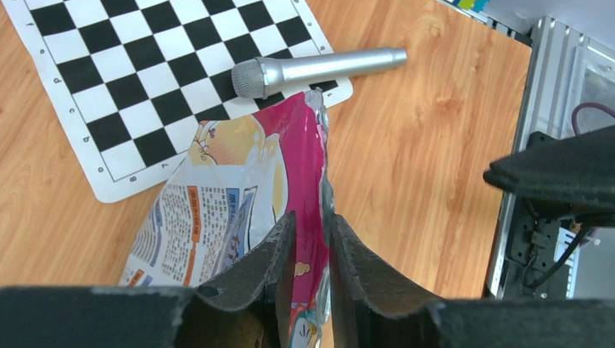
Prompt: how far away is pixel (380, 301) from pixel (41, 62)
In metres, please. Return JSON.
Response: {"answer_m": 0.492}

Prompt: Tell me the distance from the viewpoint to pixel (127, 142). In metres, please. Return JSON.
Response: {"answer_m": 0.420}

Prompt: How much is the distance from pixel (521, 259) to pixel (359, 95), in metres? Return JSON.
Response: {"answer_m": 0.315}

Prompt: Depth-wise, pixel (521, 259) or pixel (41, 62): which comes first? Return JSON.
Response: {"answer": "pixel (41, 62)"}

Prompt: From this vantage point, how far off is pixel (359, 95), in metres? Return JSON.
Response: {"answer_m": 0.496}

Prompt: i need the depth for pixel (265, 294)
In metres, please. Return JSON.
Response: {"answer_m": 0.074}

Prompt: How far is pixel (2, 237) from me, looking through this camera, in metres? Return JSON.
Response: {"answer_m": 0.376}

